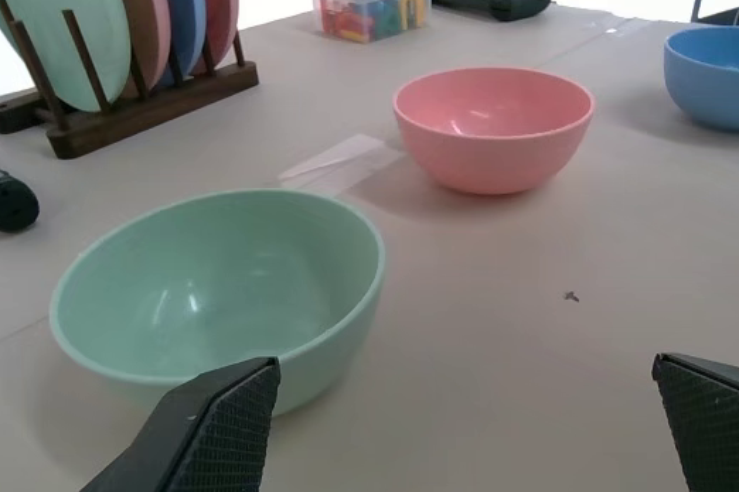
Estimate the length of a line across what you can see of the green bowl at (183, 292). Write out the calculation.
True size: about 13.1 cm
Edges: (59, 280), (374, 312)
Size in pixels = sqrt((374 - 59)^2 + (312 - 280)^2) = 317 px
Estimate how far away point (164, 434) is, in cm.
6.9
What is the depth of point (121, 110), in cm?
48.4
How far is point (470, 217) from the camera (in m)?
0.356
